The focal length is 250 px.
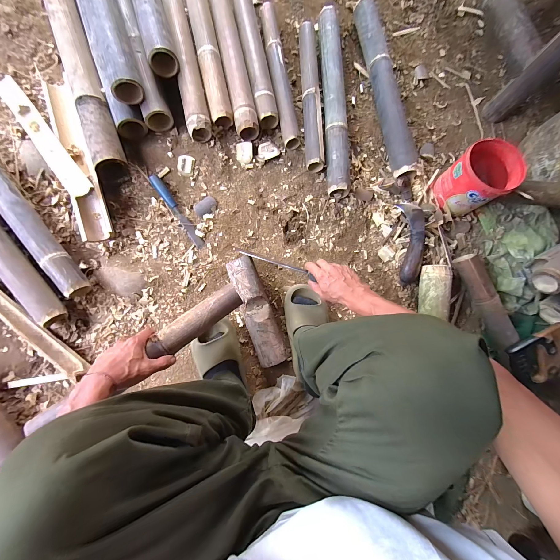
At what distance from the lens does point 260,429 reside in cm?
57.7

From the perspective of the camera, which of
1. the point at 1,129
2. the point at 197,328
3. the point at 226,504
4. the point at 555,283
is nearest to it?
the point at 226,504

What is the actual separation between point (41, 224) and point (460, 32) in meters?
1.38

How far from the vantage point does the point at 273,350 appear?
0.59 metres

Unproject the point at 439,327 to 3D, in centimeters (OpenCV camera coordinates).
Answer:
(13.2, 3.9, 20.3)

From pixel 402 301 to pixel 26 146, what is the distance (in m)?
1.08

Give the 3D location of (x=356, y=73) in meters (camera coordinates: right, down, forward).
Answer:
(0.240, -0.647, 0.771)

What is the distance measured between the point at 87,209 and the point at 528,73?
1.17 m

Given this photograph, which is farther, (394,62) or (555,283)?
(394,62)

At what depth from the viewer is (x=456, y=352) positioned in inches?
7.00

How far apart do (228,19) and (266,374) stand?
3.233 feet

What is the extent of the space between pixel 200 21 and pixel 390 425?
100.6cm

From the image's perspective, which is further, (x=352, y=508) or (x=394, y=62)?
(x=394, y=62)

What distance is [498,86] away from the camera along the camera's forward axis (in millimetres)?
777

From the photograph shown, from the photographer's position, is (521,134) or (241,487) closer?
(241,487)

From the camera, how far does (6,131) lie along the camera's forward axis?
655 mm

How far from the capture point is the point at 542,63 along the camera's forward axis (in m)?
0.61

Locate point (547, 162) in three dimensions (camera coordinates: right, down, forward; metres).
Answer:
(0.722, -0.316, 0.662)

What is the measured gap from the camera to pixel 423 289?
64.9 centimetres

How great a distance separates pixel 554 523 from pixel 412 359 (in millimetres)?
187

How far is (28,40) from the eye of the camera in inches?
27.82

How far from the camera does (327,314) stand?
650 mm

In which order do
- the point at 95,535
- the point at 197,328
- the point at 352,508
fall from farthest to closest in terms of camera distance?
the point at 197,328 > the point at 352,508 > the point at 95,535
